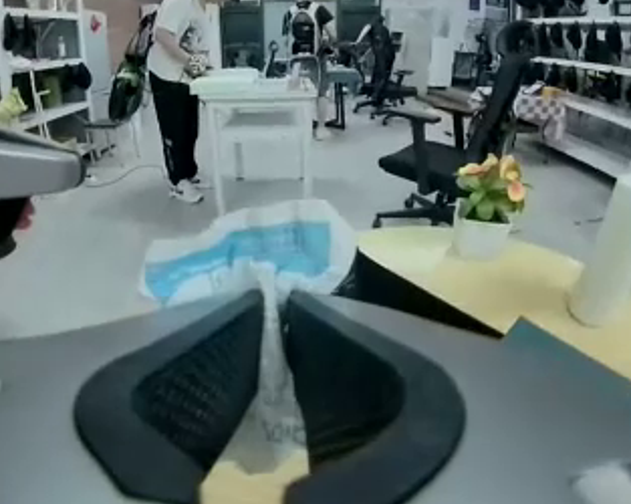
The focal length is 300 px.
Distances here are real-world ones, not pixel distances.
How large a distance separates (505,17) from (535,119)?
3949mm

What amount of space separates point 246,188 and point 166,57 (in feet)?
3.529

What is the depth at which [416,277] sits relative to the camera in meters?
0.419

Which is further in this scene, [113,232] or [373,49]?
[373,49]

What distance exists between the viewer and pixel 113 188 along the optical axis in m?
2.055

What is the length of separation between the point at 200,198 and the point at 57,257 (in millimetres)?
975

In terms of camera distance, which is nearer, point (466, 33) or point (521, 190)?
point (521, 190)

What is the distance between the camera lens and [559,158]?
2.723 m

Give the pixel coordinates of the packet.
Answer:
(236, 253)

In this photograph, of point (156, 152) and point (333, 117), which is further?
point (333, 117)

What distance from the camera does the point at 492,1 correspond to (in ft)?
13.322

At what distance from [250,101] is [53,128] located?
84.48 inches

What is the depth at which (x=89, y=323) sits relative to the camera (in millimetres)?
1138

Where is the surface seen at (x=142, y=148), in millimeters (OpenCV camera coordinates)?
(-1837, -1002, 2768)

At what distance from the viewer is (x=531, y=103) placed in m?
2.253

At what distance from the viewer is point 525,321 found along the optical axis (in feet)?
0.859

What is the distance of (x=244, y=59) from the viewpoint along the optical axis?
4092mm

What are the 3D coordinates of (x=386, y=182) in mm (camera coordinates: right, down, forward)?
(558, -520, 2333)
